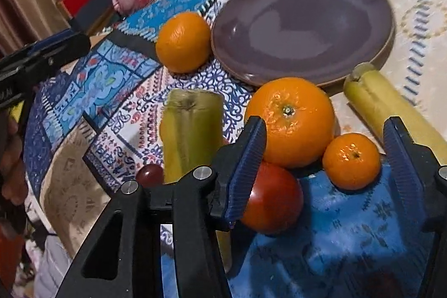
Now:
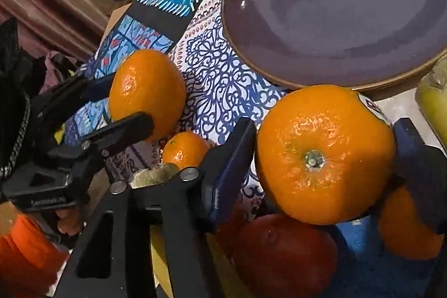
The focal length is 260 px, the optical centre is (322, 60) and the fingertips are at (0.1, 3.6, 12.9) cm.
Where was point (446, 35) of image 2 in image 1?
[364, 57]
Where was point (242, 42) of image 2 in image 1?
[228, 58]
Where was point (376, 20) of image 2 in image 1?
[319, 51]
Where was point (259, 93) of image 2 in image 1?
[238, 97]
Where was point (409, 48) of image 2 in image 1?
[338, 65]
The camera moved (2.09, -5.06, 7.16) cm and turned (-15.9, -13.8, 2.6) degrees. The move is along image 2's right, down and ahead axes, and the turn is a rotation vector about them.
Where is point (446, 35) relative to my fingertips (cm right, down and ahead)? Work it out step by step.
In image 1: (364, 57)
Lens distortion: large, but it mostly cancels out here
Without the rotation = (364, 57) rotated by (15.9, 13.8, -2.6) degrees = (434, -24)
Shift in y = -24 - 35 = -59 px
Pixels from centre = -24 - 60 = -84 px
Depth = (focal length * move down - pixels from centre * move ahead) / shift = (260 * (-5.06) - (-84) * 7.16) / (-59) = (-1315.6 - (-601.44)) / (-59) = -714.16 / (-59) = 12.1 cm
Right of the camera: about 6.3 cm
Down from the camera: about -1.3 cm
Offset = (right, down, depth) - fingertips = (6.3, -1.3, 12.1) - (0.1, 3.6, 12.9) = (6.2, -4.9, -0.8) cm
Between the fingers? no
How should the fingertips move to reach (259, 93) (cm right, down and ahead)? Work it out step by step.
In image 1: (238, 97)
Lens distortion: small
Without the rotation = (238, 97) rotated by (15.9, 13.8, -2.6) degrees = (304, 26)
Shift in y = 26 - 93 = -67 px
Pixels from centre = 26 - 60 = -34 px
Depth = (focal length * move down - pixels from centre * move ahead) / shift = (260 * (-5.06) - (-34) * 7.16) / (-67) = (-1315.6 - (-243.44)) / (-67) = -1072.16 / (-67) = 16.0 cm
Right of the camera = (x - centre x) * depth / focal length = (259 - 322) * 16.0 / 260 = -3.9 cm
Down from the camera = (y - centre y) * depth / focal length = (93 - 60) * 16.0 / 260 = 2.0 cm
Offset = (right, down, depth) - fingertips = (-3.9, 2.0, 16.0) - (0.1, 3.6, 12.9) = (-4.0, -1.6, 3.1) cm
Between the fingers? no
